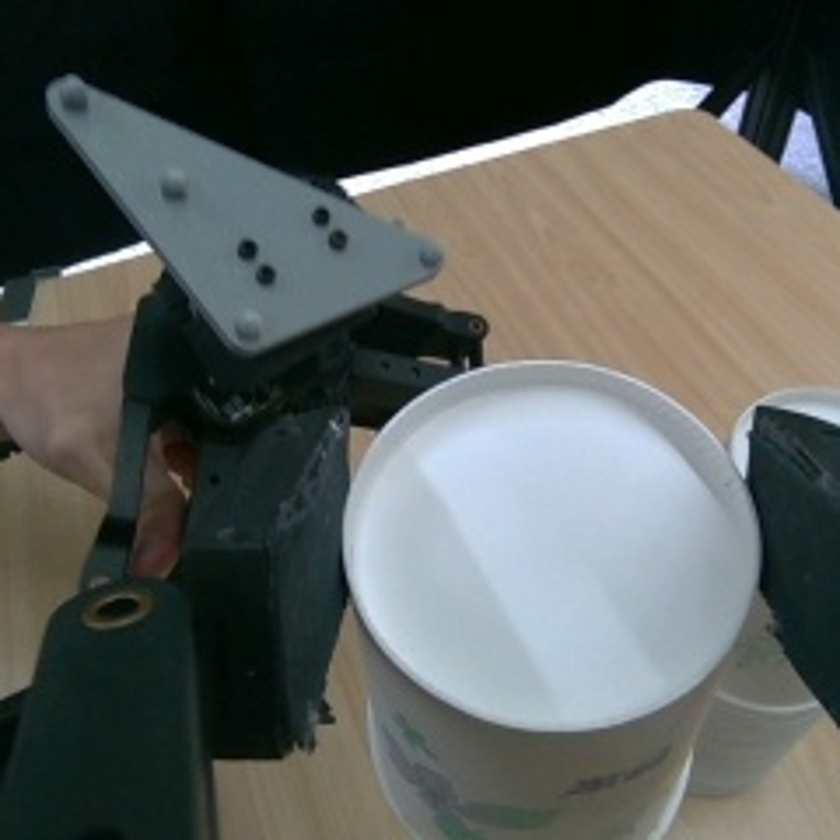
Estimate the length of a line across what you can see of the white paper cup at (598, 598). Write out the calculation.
Physical size ≈ 4.4 cm
Edge pixels: (355, 598), (750, 598)
Size in pixels = 750 - 355 = 395 px
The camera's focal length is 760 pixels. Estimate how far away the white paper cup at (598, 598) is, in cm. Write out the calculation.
Distance from the camera = focal length · physical size / size in pixels = 760 · 4.4 / 395 = 8.5 cm
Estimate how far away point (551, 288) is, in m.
0.510
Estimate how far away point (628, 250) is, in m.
0.535
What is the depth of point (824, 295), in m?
0.500
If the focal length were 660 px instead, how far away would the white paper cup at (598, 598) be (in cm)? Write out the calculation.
Distance from the camera = focal length · physical size / size in pixels = 660 · 4.4 / 395 = 7.4 cm
